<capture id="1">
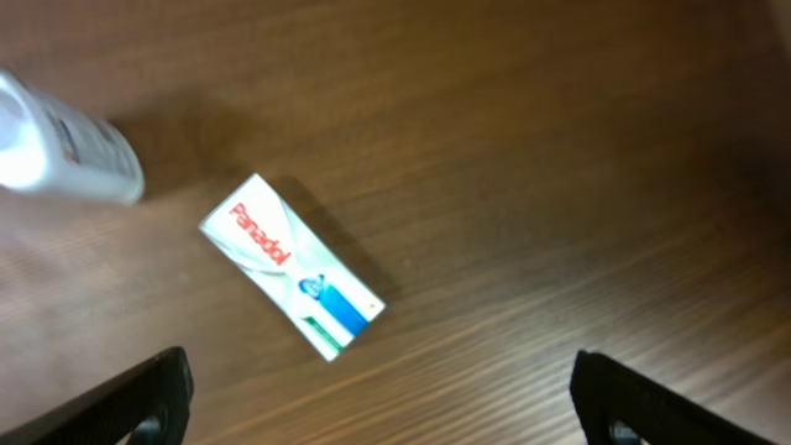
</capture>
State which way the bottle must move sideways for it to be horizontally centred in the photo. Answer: right
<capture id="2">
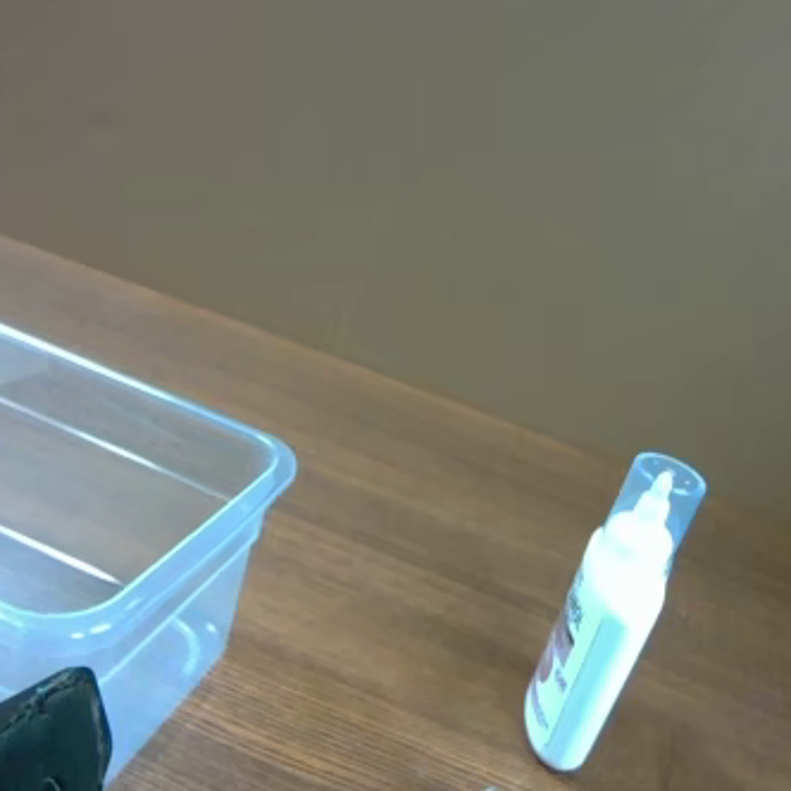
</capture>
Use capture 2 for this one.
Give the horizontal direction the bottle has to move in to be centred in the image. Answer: left
